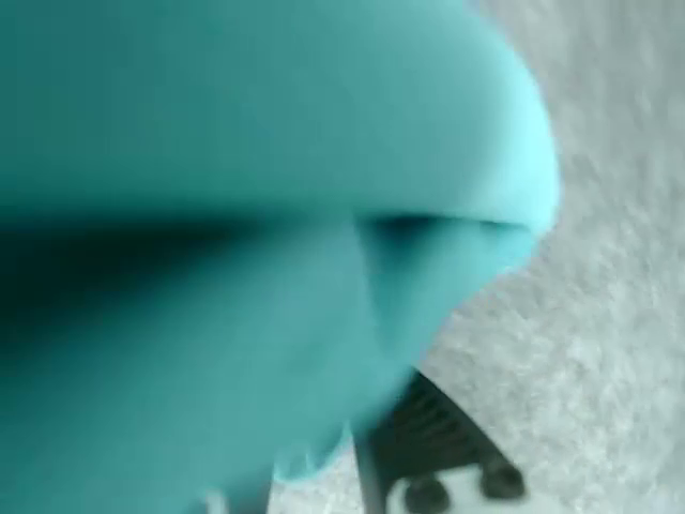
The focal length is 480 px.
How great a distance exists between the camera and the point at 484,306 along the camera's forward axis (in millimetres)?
241

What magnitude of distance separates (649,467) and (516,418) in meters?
0.068

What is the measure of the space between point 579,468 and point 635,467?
0.026 meters

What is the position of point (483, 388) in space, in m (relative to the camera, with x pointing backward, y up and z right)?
(-0.245, -0.066, 0.072)

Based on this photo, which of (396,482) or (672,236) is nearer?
(396,482)

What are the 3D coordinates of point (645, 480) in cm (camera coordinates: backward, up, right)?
(-23.9, -11.0, 15.1)

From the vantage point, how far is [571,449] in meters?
0.243

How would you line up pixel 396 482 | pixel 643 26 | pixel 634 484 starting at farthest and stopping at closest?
pixel 634 484 → pixel 643 26 → pixel 396 482

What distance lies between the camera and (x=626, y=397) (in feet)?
0.777

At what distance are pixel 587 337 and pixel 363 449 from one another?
0.181 meters

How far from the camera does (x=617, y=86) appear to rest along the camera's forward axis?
22.3 cm

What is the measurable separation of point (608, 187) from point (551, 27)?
0.258 feet

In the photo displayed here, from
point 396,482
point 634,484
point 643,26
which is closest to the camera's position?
point 396,482

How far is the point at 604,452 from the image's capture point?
0.789 ft

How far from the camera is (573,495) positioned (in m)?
0.244

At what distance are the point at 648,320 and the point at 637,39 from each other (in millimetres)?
131

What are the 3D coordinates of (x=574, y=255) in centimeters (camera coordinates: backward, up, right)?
(-23.4, 0.1, 11.3)

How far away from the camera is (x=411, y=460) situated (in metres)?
0.088

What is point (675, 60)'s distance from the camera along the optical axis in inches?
8.60

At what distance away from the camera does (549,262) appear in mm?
236

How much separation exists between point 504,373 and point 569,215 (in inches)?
3.29

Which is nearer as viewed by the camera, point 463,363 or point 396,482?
point 396,482

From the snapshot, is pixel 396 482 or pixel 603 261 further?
pixel 603 261
